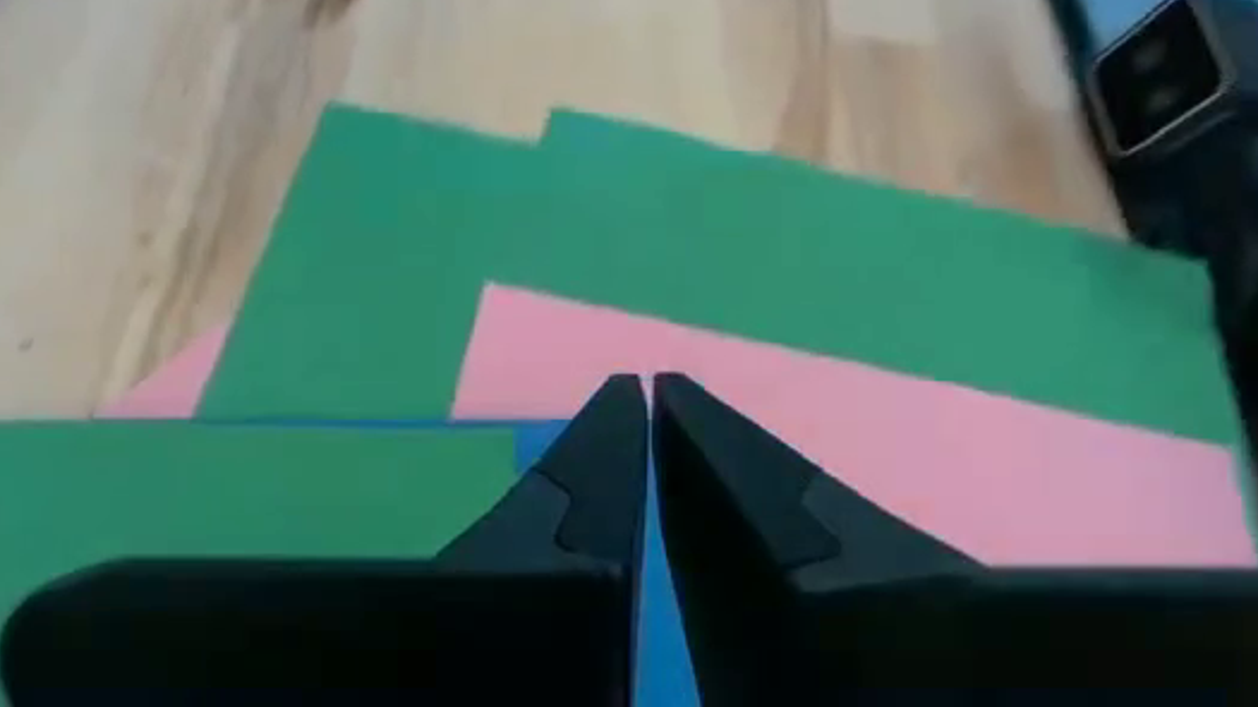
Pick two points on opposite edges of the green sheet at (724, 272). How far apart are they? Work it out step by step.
True size: about 30.9 cm
Opposite edges: (263, 261), (1207, 284)
Apparent size = sqrt((1207 - 263)^2 + (284 - 261)^2) = 944 px
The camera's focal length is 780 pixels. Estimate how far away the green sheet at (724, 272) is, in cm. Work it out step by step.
Distance = focal length * true size / apparent size = 780 * 30.9 / 944 = 25.5 cm
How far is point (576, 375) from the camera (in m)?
0.225
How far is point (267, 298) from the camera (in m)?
0.224
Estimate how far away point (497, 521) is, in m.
0.065
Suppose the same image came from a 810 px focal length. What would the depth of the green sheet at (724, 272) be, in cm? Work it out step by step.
Distance = focal length * true size / apparent size = 810 * 30.9 / 944 = 26.5 cm
